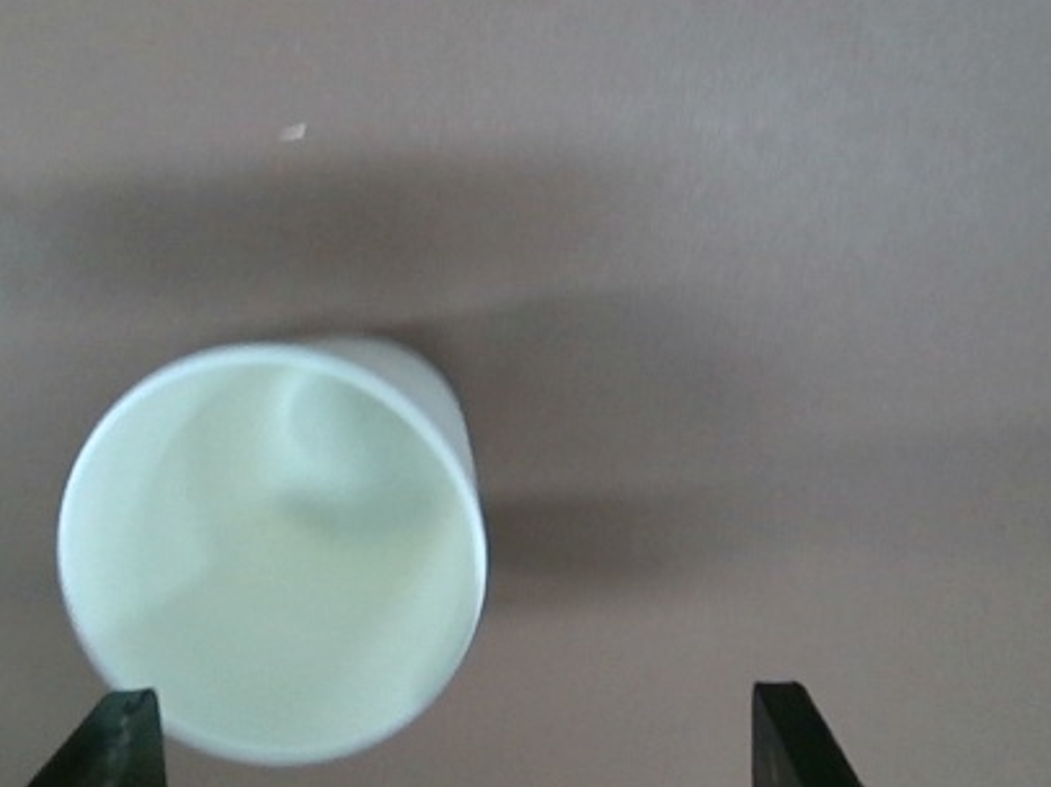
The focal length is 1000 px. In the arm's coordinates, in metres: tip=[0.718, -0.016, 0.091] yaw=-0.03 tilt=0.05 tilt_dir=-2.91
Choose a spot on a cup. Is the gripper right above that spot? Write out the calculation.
Cup: pixel (272, 548)
Where the gripper would land: (465, 665)
Offset right in the picture ≈ -0.051 m
Offset up in the picture ≈ 0.002 m
Picture right, in the arm's axes = (cos(yaw), sin(yaw)) = (cos(-0.03), sin(-0.03)) = (1.000, -0.030)
Picture up, in the arm's axes = (-sin(yaw), cos(yaw)) = (0.030, 1.000)
Move = offset right · picture right + offset up · picture up = -0.051 · (1.000, -0.030) + 0.002 · (0.030, 1.000) = (-0.051, 0.004) m
Goal = tip + move = (0.718, -0.016) + (-0.051, 0.004) = (0.667, -0.012) m
Distance to move = √((-0.051)² + 0.004²) = 0.051 m
Lined up (within 0.02 m)? 0.051 ≥ 0.02, so no
